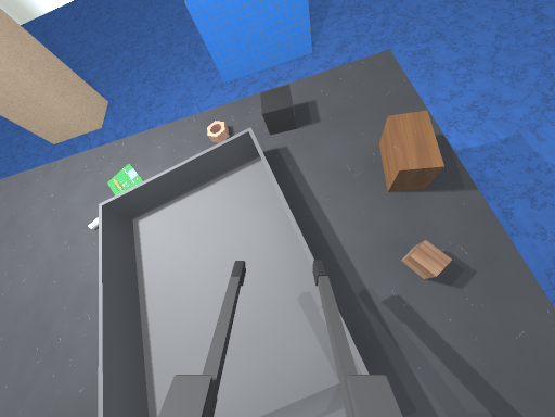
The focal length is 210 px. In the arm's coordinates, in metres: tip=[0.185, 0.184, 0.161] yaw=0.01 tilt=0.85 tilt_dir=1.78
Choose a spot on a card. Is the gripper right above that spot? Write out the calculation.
Card: pixel (125, 180)
Where the gripper would land, going straight down: (293, 274)
Error right in the picture ≈ -0.309 m
Error up in the picture ≈ 0.173 m
Picture right, in the arm's axes = (cos(yaw), sin(yaw)) = (cos(0.01), sin(0.01)) = (1.000, 0.010)
Picture up, in the arm's axes = (-sin(yaw), cos(yaw)) = (-0.010, 1.000)
Move = error right × picture right + error up × picture up = -0.309 × (1.000, 0.010) + 0.173 × (-0.010, 1.000) = (-0.311, 0.170) m
New position = tip + move = (0.185, 0.184) + (-0.311, 0.170) = (-0.126, 0.354) m
Length of the move = √((-0.311)² + 0.170²) = 0.354 m
Lined up (within 0.02 m)? 0.354 ≥ 0.02, so no
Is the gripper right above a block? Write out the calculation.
Block: pixel (426, 260)
Where the gripper would land, going straight down: (293, 274)
Error right in the picture ≈ 0.134 m
Error up in the picture ≈ 0.008 m
Picture right, in the arm's axes = (cos(yaw), sin(yaw)) = (cos(0.01), sin(0.01)) = (1.000, 0.010)
Picture up, in the arm's axes = (-sin(yaw), cos(yaw)) = (-0.010, 1.000)
Move = error right × picture right + error up × picture up = 0.134 × (1.000, 0.010) + 0.008 × (-0.010, 1.000) = (0.134, 0.009) m
New position = tip + move = (0.185, 0.184) + (0.134, 0.009) = (0.319, 0.193) m
Length of the move = √(0.134² + 0.009²) = 0.134 m
Lined up (within 0.02 m)? 0.134 ≥ 0.02, so no
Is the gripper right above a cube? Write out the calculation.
Cube: pixel (278, 110)
Where the gripper would land, going straight down: (293, 274)
Error right in the picture ≈ -0.009 m
Error up in the picture ≈ 0.224 m
Picture right, in the arm's axes = (cos(yaw), sin(yaw)) = (cos(0.01), sin(0.01)) = (1.000, 0.010)
Picture up, in the arm's axes = (-sin(yaw), cos(yaw)) = (-0.010, 1.000)
Move = error right × picture right + error up × picture up = -0.009 × (1.000, 0.010) + 0.224 × (-0.010, 1.000) = (-0.011, 0.224) m
New position = tip + move = (0.185, 0.184) + (-0.011, 0.224) = (0.174, 0.408) m
Length of the move = √((-0.011)² + 0.224²) = 0.224 m
Lined up (within 0.02 m)? 0.224 ≥ 0.02, so no
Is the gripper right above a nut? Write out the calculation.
Nut: pixel (215, 129)
Where the gripper would land, going straight down: (293, 274)
Error right in the picture ≈ -0.132 m
Error up in the picture ≈ 0.248 m
Picture right, in the arm's axes = (cos(yaw), sin(yaw)) = (cos(0.01), sin(0.01)) = (1.000, 0.010)
Picture up, in the arm's axes = (-sin(yaw), cos(yaw)) = (-0.010, 1.000)
Move = error right × picture right + error up × picture up = -0.132 × (1.000, 0.010) + 0.248 × (-0.010, 1.000) = (-0.134, 0.247) m
New position = tip + move = (0.185, 0.184) + (-0.134, 0.247) = (0.051, 0.431) m
Length of the move = √((-0.134)² + 0.247²) = 0.281 m
Lined up (within 0.02 m)? 0.281 ≥ 0.02, so no
